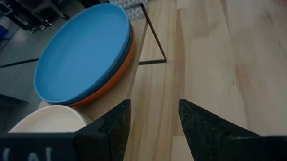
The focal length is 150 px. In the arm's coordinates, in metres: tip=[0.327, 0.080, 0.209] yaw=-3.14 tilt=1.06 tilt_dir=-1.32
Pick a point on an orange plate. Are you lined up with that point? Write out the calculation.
Orange plate: at (117, 77)
Spot straight below the gripper: (196, 156)
Error right in the picture: about -0.067 m
Error up in the picture: about 0.077 m
Picture right, in the arm's axes = (cos(yaw), sin(yaw)) = (cos(-3.14), sin(-3.14)) = (-1.000, -0.002)
Picture up, in the arm's axes = (-sin(yaw), cos(yaw)) = (0.002, -1.000)
Move = error right * picture right + error up * picture up = -0.067 * (-1.000, -0.002) + 0.077 * (0.002, -1.000) = (0.067, -0.077) m
Goal = tip + move = (0.327, 0.080) + (0.067, -0.077) = (0.394, 0.003) m
Distance to move = sqrt(0.067^2 + (-0.077)^2) = 0.102 m
Lined up (within 0.02 m)? 0.102 >= 0.02, so no
